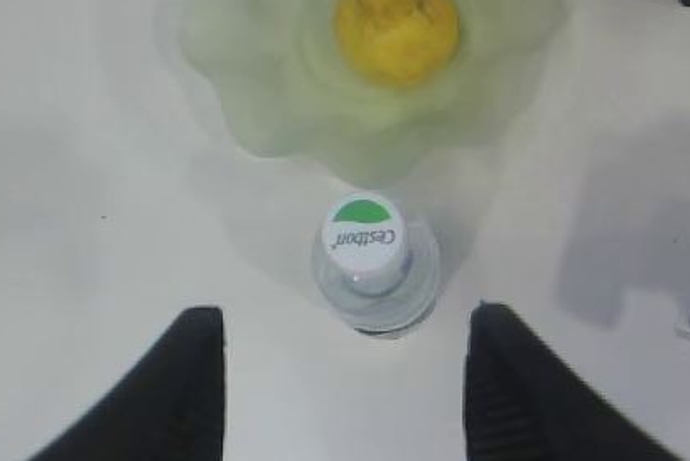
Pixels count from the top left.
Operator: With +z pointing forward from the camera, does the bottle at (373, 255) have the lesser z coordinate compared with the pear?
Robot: yes
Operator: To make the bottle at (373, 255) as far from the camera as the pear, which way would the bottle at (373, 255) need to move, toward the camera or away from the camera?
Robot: away from the camera
